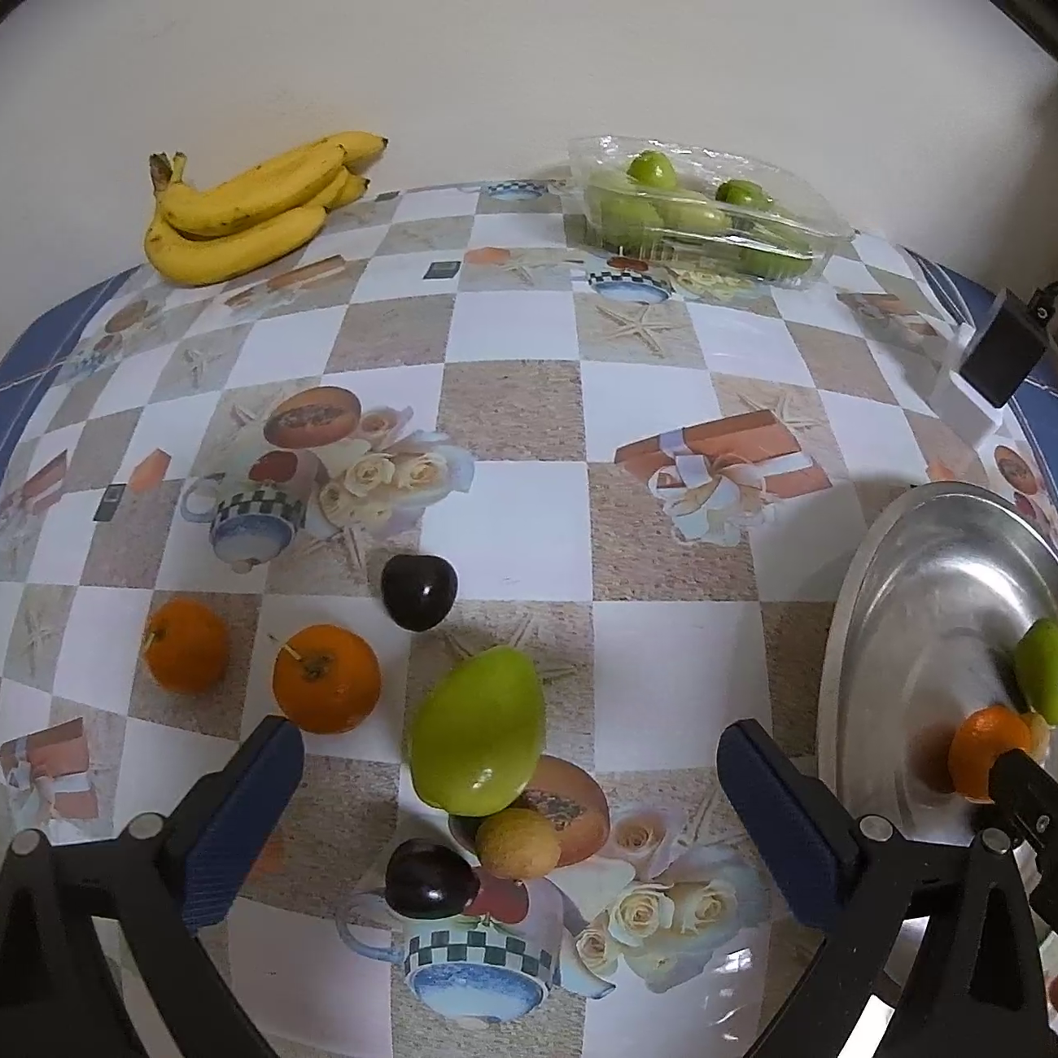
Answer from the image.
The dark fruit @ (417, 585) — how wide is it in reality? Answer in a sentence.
I'd say 26 millimetres.

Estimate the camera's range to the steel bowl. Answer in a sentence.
The camera is 164 millimetres from the steel bowl.

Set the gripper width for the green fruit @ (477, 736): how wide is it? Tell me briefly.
Probably around 39 millimetres.

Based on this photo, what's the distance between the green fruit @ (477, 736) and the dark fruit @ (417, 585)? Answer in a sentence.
I get 56 millimetres.

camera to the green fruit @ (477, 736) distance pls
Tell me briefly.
Close to 131 millimetres.

